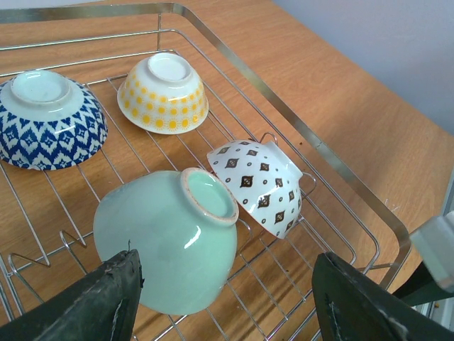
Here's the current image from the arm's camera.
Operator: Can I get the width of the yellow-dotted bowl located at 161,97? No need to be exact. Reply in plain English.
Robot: To fit around the yellow-dotted bowl located at 161,97, the fingers should spread 11 cm.
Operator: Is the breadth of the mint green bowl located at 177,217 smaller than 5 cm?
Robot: No.
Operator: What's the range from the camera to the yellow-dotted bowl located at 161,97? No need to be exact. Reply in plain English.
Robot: Measured from the camera, the yellow-dotted bowl located at 161,97 is 33 cm away.
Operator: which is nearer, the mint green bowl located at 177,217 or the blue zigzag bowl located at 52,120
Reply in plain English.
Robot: Between the mint green bowl located at 177,217 and the blue zigzag bowl located at 52,120, the lens is nearest to the mint green bowl.
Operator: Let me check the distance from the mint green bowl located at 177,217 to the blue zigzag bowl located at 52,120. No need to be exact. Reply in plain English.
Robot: The distance from the mint green bowl located at 177,217 to the blue zigzag bowl located at 52,120 is 17 cm.
